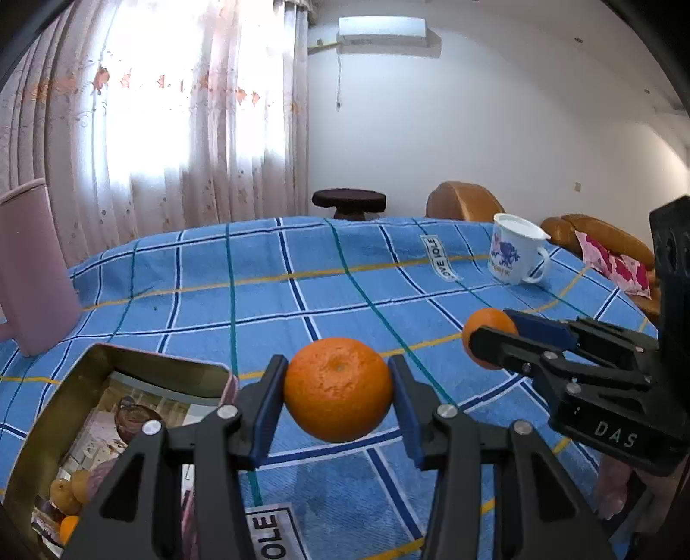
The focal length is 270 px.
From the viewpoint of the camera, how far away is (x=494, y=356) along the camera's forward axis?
0.391ft

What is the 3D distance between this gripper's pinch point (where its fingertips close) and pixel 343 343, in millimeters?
25

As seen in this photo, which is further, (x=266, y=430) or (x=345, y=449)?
(x=345, y=449)

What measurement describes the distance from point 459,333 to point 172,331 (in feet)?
1.015

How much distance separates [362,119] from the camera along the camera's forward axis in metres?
2.065

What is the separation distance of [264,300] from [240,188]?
4.859 ft

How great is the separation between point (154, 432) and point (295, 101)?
8.123 ft

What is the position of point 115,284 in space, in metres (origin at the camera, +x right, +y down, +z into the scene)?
(-0.331, -0.016, 0.290)

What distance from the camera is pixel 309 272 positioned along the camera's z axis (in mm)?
352

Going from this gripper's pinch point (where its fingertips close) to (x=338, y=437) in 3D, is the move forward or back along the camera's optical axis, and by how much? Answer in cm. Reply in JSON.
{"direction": "back", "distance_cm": 3.9}

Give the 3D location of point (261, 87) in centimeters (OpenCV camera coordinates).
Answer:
(-53.7, -147.7, 138.7)

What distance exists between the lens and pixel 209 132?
103.6cm

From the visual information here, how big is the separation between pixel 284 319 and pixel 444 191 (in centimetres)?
156.5

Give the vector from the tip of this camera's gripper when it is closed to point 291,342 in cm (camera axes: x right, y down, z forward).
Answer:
(-4.3, 1.0, 11.2)

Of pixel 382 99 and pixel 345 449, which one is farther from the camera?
pixel 382 99

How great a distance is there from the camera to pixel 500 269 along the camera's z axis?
0.374 meters

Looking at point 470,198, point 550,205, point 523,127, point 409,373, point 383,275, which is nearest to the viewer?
point 409,373

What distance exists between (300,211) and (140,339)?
227.5cm

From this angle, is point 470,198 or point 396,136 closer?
point 470,198

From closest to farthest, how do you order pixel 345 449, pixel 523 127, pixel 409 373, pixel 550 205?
1. pixel 409 373
2. pixel 345 449
3. pixel 523 127
4. pixel 550 205

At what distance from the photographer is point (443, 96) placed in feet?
5.749

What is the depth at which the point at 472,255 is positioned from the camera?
420 mm

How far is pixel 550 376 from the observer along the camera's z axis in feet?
0.267

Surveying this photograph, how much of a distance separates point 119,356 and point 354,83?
105.98 inches

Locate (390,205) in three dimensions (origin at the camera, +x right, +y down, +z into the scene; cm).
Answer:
(51.2, -85.7, 239.0)

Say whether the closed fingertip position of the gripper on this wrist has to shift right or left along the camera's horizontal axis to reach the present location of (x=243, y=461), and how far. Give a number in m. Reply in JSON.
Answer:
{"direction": "left", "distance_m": 0.027}

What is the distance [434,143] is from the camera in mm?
2017
